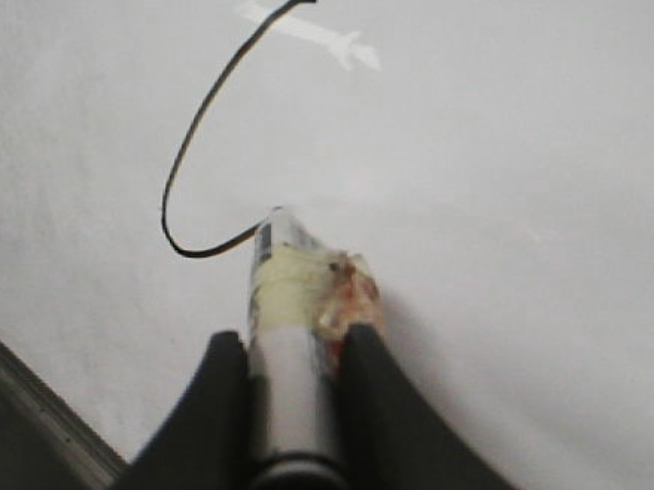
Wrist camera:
<question>What depth would a depth sensor at the camera report for the surface at (121,455) in centimetres?</question>
<answer>27.8 centimeters</answer>
<question>Under 30 centimeters from the camera, the surface at (557,163)? True or false?</question>
<answer>true</answer>
<question>How far off is the surface at (563,328) from whoever took this picture in centimetres?</question>
<answer>17.6 centimeters</answer>
<question>If you measured straight from the surface at (301,294) to the surface at (598,373) with a ruler, what would you get in centimetres?</question>
<answer>8.5 centimeters</answer>
<question>For the surface at (301,294) and the surface at (201,36), which is farther from the camera?</question>
<answer>the surface at (201,36)</answer>
